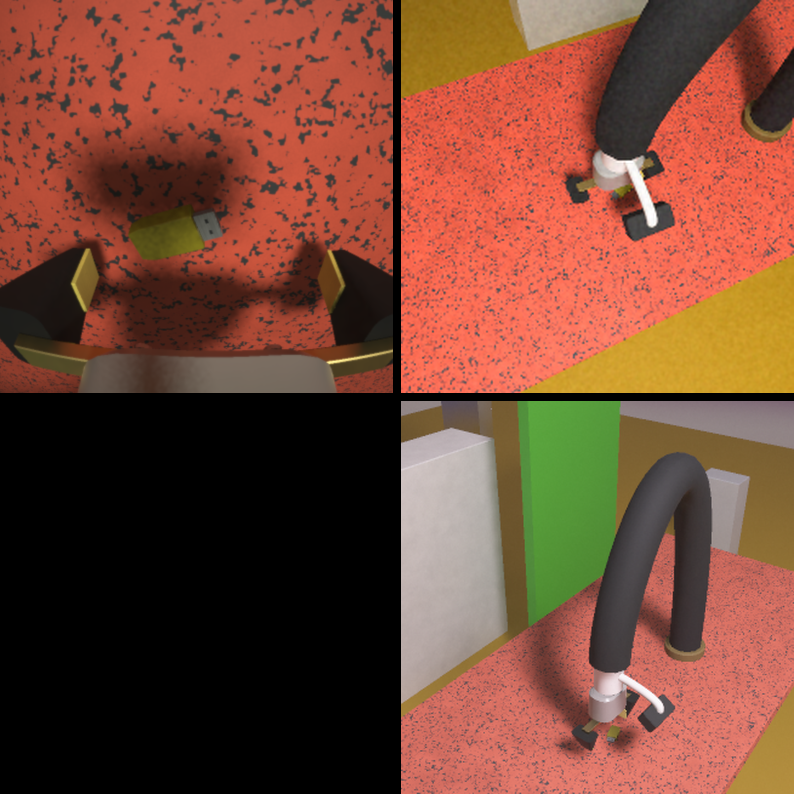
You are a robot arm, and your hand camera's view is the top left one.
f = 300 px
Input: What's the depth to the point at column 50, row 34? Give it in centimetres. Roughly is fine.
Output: 9
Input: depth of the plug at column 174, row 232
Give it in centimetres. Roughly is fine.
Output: 13
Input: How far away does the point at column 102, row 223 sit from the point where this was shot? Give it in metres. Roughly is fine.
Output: 0.14
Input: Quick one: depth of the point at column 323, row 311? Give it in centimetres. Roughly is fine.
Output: 17
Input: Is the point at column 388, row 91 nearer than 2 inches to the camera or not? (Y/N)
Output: N
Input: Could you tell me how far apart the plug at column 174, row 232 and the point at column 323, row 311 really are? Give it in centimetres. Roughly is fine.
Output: 12
